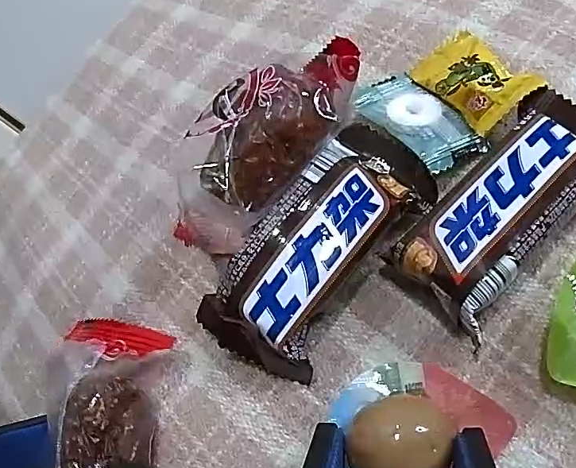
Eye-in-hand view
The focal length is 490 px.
Which one is more in the foreground, the spot at (169, 446) or the spot at (485, 408)?
=> the spot at (485, 408)
Check whether the distance from the camera to the spot at (148, 147) exceeds 400 mm.
=> no
Is the spot at (0, 235) farther from the camera than the spot at (470, 80)?
=> yes
how far between the spot at (148, 147) and the spot at (169, 446)
=> 123 mm
The spot at (0, 235) from the spot at (470, 80), distance?
=> 237 mm
